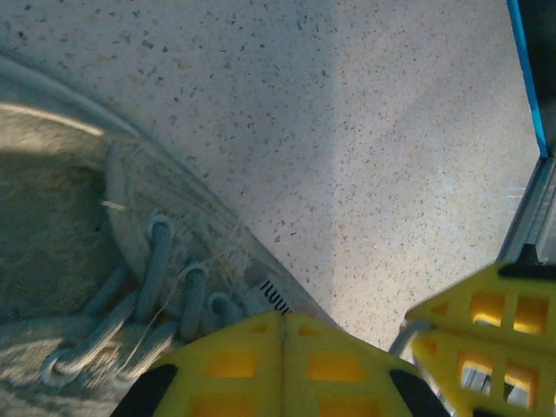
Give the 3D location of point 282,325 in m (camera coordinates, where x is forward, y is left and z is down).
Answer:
(0.081, -0.001, 0.028)

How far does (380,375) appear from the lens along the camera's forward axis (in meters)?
0.06

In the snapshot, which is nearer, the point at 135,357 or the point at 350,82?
the point at 135,357

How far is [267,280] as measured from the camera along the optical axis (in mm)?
123

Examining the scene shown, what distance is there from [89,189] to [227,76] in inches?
3.92

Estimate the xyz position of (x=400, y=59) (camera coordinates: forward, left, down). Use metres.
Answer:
(0.274, -0.100, -0.121)

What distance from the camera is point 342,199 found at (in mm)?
226

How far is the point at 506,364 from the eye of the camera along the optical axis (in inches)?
3.65

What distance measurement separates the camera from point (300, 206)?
20.2cm

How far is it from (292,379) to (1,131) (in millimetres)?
86

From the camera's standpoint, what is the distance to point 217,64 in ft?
0.55

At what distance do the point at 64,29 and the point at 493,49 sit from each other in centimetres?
46.1

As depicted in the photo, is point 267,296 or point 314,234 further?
point 314,234

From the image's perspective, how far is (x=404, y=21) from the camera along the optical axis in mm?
280

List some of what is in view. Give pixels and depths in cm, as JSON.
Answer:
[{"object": "blue edge strip", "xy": [526, 70], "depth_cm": 51.3}, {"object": "laced eyelets", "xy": [161, 261], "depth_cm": 9.8}]

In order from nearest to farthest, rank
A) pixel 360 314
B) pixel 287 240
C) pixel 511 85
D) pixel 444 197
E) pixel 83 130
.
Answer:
pixel 83 130
pixel 287 240
pixel 360 314
pixel 444 197
pixel 511 85

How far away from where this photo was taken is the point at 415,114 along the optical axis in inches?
11.35

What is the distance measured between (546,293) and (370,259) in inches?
5.89
